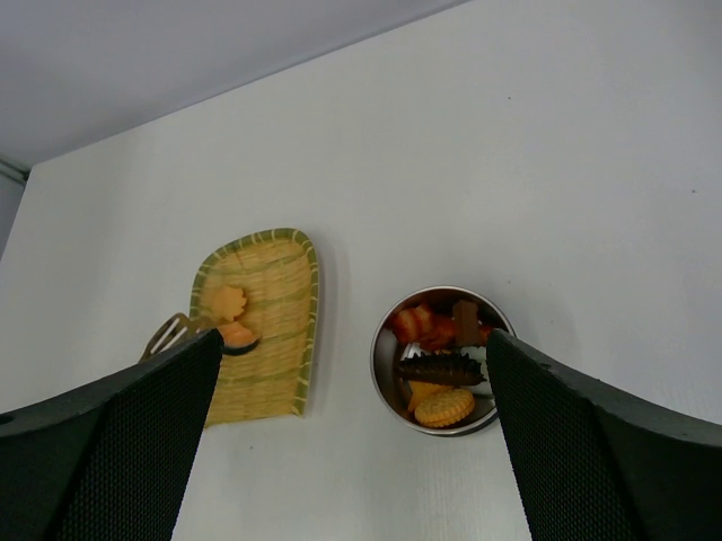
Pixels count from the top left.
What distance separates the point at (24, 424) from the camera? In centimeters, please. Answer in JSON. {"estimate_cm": 7.2}
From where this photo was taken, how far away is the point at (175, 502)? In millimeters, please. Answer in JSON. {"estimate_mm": 114}
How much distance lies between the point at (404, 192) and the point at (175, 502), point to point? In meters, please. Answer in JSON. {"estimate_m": 0.423}
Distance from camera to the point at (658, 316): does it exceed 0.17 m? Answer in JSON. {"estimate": true}
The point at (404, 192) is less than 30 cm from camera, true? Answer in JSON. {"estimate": false}
